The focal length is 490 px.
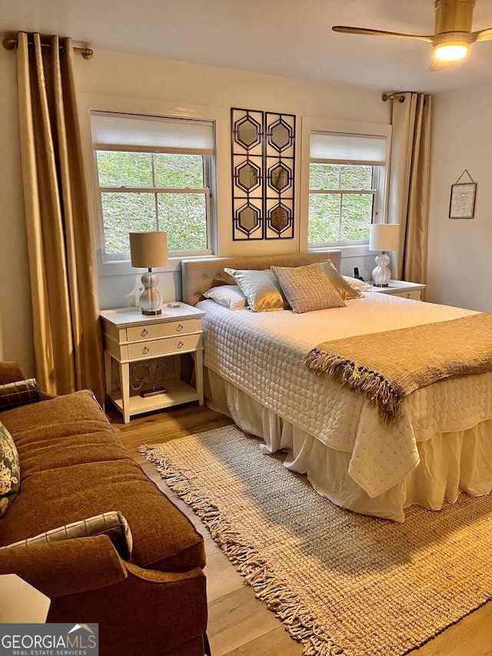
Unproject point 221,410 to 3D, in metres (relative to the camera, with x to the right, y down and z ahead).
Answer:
(-0.18, 0.59, 3.54)

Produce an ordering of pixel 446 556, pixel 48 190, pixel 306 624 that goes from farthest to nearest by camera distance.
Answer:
pixel 48 190 > pixel 446 556 > pixel 306 624

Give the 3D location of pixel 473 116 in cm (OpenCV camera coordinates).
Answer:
(201, -187, 438)

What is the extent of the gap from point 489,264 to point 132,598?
4205mm

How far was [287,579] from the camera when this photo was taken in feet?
6.31

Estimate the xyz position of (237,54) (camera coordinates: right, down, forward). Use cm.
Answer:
(-5, -183, 331)

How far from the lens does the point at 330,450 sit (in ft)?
7.97

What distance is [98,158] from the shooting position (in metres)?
3.44

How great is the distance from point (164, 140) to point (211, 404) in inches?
76.7

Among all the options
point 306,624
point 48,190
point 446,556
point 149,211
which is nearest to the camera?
point 306,624

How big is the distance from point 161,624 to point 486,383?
1.83m

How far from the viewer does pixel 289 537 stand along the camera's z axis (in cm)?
216

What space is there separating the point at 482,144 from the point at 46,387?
4.09 meters

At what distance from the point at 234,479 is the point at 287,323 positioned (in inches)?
39.4

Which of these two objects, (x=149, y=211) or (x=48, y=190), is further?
(x=149, y=211)

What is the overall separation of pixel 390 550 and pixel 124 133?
9.92 ft

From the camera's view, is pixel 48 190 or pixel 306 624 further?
pixel 48 190

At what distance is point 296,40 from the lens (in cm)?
301

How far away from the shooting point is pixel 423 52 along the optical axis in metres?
3.29

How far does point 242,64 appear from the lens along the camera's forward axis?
3.54 m

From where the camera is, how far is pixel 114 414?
3.48 meters

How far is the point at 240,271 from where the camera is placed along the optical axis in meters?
3.78

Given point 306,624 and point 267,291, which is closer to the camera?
point 306,624
